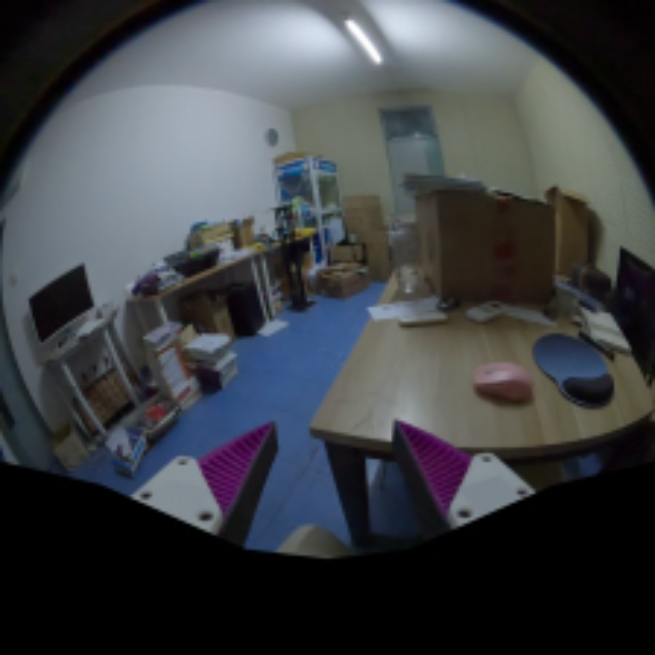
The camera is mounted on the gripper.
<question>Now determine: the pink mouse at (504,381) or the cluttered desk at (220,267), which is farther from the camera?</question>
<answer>the cluttered desk</answer>
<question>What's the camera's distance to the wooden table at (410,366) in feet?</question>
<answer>~1.4 ft</answer>
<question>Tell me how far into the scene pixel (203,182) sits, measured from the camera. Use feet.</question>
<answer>~7.1 ft</answer>
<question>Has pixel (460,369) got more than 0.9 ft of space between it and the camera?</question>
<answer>yes</answer>
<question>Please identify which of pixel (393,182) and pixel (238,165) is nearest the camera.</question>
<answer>pixel (238,165)</answer>
